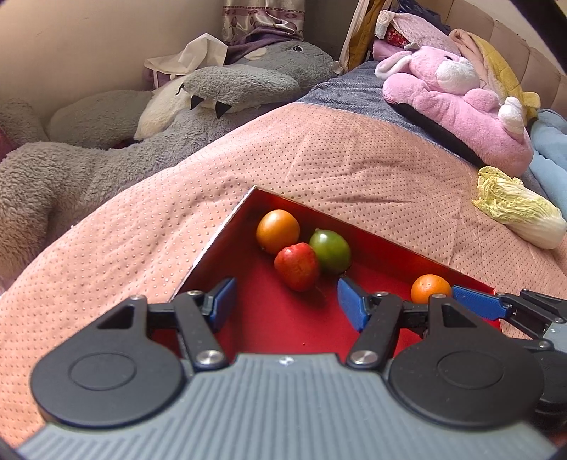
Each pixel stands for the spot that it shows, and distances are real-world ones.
the spot at pixel (291, 136) → the spot at pixel (374, 88) length: 0.385 metres
the spot at pixel (147, 239) → the spot at pixel (481, 77) length: 1.219 metres
the spot at pixel (455, 75) → the spot at pixel (282, 283) length: 0.514 metres
viewer distance to the spot at pixel (372, 199): 0.262 metres
depth separation the spot at pixel (147, 239) to the spot at pixel (481, 77): 0.560 metres
the spot at pixel (374, 88) depth value: 0.556 metres
sensor-to-spot at pixel (282, 283) distance: 0.180 metres
